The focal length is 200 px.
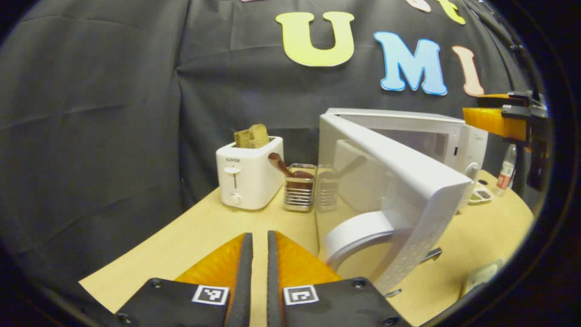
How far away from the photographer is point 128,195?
1.768 feet

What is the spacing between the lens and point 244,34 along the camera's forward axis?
0.672 meters

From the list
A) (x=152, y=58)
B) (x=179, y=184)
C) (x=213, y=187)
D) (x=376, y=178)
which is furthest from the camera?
(x=213, y=187)

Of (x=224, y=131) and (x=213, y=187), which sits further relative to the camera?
(x=213, y=187)

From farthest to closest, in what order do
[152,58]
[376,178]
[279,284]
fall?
1. [152,58]
2. [376,178]
3. [279,284]

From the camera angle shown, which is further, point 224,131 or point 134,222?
point 224,131

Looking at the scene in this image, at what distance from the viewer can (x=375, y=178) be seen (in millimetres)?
142

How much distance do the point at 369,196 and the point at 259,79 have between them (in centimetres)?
74.4

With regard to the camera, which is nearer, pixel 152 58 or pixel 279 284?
pixel 279 284

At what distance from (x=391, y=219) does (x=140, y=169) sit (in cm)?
80.8

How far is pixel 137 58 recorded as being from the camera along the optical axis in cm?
47.4

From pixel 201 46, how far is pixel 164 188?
77.7 cm

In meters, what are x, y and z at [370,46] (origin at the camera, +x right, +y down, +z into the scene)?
(0.372, -0.552, 0.643)

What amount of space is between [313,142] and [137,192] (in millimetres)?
764

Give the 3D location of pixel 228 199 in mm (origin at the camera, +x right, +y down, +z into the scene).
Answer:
(-164, 114, 496)

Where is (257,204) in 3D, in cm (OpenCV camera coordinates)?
(-8.5, 12.3, 49.8)

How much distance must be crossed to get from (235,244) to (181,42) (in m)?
1.039

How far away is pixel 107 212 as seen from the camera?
43.4 centimetres

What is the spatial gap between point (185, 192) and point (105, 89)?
2.270 feet

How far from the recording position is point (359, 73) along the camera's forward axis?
27.24 inches

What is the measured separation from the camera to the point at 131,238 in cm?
53.1

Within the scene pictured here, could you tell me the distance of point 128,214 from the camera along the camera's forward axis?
53.2 cm

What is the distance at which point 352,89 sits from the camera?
724 millimetres
